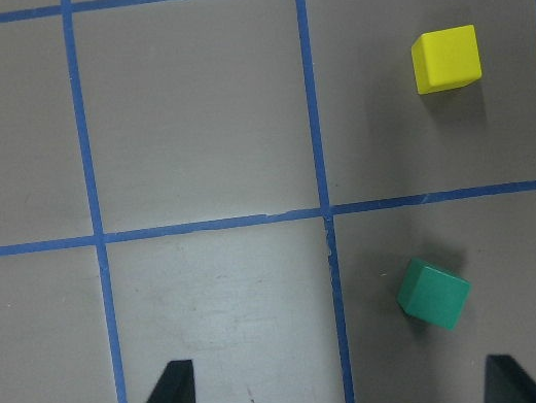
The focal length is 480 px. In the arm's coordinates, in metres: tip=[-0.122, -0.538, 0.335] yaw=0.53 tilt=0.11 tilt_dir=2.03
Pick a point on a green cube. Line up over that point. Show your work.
Green cube: pixel (433, 295)
Spot straight below the gripper: (311, 250)
Error right in the picture: about 0.113 m
Error up in the picture: about -0.040 m
Picture right, in the arm's axes = (cos(yaw), sin(yaw)) = (cos(0.53), sin(0.53)) = (0.863, 0.506)
Picture up, in the arm's axes = (-sin(yaw), cos(yaw)) = (-0.506, 0.863)
Move = error right * picture right + error up * picture up = 0.113 * (0.863, 0.506) + (-0.040) * (-0.506, 0.863) = (0.118, 0.023) m
Target = tip + move = (-0.122, -0.538) + (0.118, 0.023) = (-0.004, -0.515) m
Length of the move = sqrt(0.118^2 + 0.023^2) = 0.120 m
Lined up already (within 0.02 m)? 0.120 >= 0.02, so no
